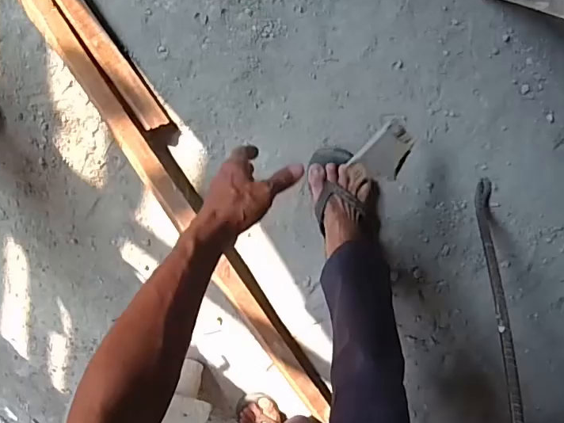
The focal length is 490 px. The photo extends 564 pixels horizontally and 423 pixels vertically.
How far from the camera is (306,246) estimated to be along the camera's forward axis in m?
0.96

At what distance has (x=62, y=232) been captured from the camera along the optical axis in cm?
100.1

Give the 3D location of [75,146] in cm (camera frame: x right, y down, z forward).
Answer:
(-40.8, -13.5, 90.8)

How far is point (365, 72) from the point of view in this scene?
0.81 meters

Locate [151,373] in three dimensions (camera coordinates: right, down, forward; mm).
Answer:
(-103, 127, 362)

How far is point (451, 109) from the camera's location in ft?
2.71

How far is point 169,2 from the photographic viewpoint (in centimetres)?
79.0

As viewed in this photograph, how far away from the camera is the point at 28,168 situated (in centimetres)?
94.1

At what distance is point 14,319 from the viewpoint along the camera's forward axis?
1132mm

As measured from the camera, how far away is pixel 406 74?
80.5cm

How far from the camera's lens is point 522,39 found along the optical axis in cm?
74.9
